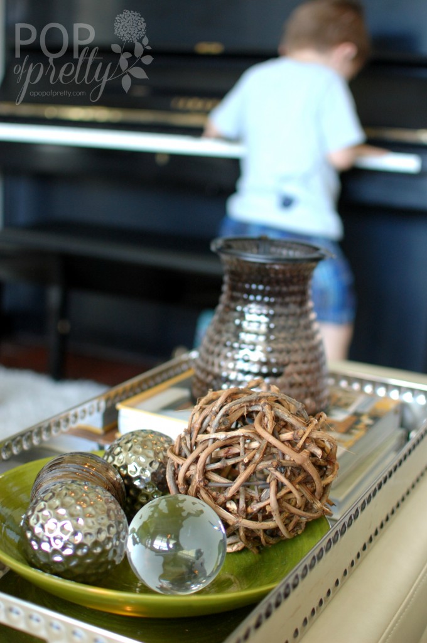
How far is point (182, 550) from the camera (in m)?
0.510
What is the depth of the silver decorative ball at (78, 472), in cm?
60.1
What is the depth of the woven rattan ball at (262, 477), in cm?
58.3
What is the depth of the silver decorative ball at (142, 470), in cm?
64.5
